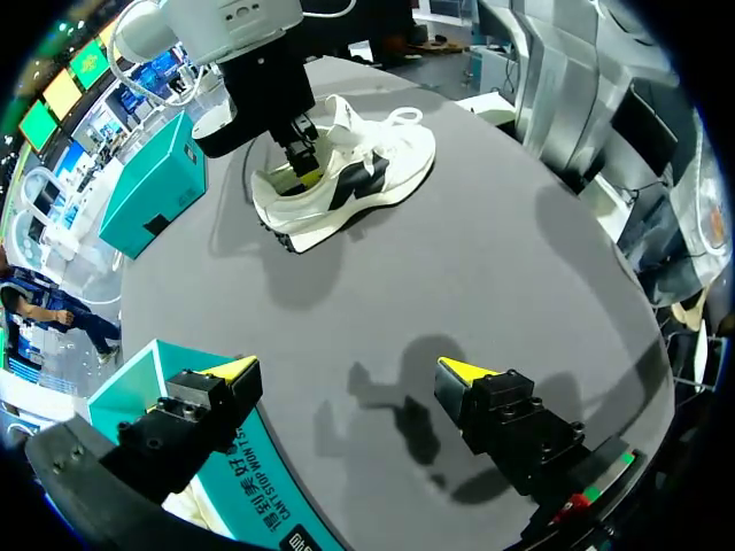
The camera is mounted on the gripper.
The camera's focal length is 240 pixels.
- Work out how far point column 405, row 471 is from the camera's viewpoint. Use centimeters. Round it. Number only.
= 20
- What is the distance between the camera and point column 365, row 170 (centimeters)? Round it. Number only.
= 29
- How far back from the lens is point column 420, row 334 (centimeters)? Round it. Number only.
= 27
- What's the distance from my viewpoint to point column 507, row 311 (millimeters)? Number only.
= 253
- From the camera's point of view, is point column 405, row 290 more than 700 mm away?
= Nope
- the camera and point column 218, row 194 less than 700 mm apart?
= Yep
